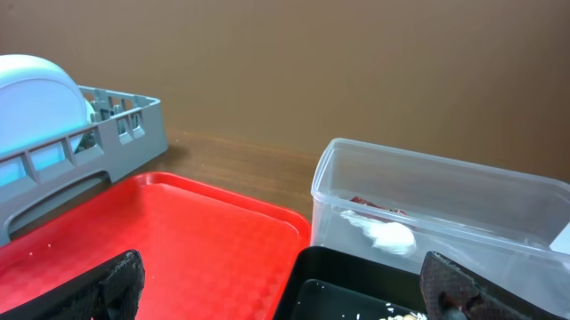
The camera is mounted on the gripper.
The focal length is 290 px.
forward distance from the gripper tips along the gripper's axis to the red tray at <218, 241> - 216 mm
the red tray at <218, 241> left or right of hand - Left
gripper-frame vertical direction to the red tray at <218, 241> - Down
